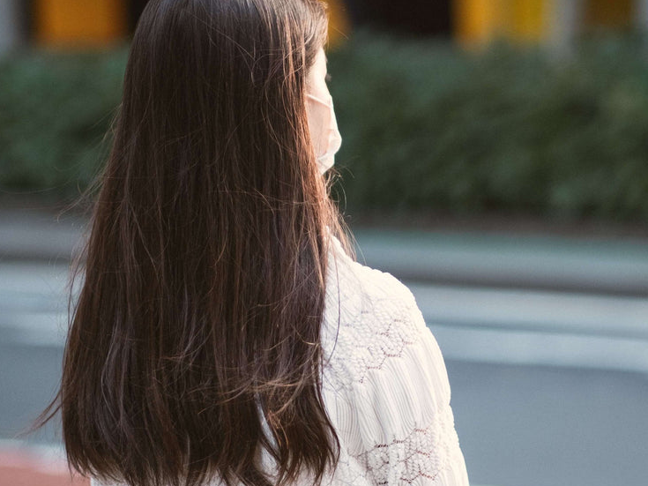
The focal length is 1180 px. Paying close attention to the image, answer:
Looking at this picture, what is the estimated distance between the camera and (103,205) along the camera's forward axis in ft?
5.30

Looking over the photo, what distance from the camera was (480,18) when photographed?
16.1 metres

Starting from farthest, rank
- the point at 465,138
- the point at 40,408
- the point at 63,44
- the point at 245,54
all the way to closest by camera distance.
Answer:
the point at 63,44 > the point at 465,138 > the point at 40,408 > the point at 245,54

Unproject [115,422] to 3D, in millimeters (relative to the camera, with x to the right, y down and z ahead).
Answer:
(-274, 236, 1579)

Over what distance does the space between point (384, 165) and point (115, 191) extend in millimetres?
9441

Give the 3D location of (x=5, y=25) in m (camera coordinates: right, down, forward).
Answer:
(-4.30, -2.95, 16.14)

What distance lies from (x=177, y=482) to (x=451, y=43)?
11.2m

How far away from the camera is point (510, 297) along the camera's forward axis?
28.6 feet

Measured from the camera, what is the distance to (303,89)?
5.08 feet

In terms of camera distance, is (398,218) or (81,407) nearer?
(81,407)

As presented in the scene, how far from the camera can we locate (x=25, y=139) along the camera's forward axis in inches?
496

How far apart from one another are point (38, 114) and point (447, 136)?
453 cm

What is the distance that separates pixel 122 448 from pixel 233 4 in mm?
595

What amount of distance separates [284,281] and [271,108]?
8.7 inches

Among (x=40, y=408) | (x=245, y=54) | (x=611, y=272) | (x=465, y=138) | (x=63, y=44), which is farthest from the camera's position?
(x=63, y=44)

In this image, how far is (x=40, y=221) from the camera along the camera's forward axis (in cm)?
1148

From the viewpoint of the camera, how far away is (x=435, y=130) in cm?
1088

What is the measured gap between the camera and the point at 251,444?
4.92 feet

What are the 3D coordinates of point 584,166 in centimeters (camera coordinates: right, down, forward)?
(229, -67, 1027)

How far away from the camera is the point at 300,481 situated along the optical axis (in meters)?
1.52

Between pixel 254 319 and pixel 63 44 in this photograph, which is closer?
pixel 254 319

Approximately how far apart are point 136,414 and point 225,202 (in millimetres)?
308
